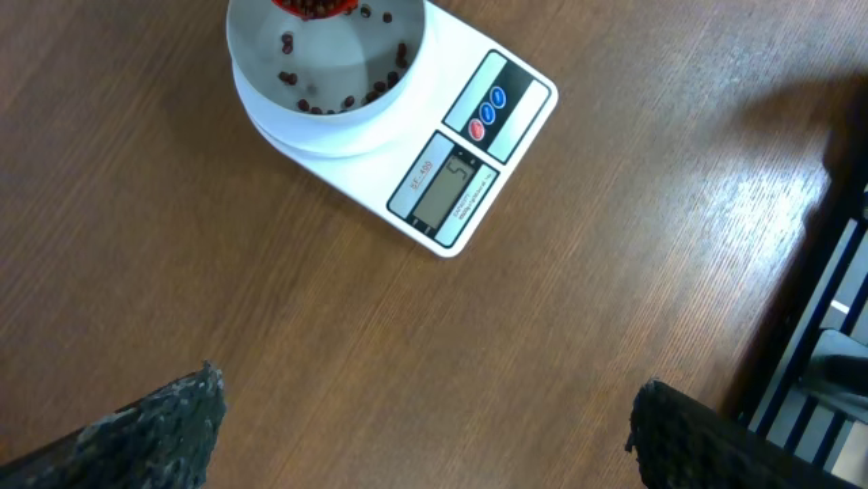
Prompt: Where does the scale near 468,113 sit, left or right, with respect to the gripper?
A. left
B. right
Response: B

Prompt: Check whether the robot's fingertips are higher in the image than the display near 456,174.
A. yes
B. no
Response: B

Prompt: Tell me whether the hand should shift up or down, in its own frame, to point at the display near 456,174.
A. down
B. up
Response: A

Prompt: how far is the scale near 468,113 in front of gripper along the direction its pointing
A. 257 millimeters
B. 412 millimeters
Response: A

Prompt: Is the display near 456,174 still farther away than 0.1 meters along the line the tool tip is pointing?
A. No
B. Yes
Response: B

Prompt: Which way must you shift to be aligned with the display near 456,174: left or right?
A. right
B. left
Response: A

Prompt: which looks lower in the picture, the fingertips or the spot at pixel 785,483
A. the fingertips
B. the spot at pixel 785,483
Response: B

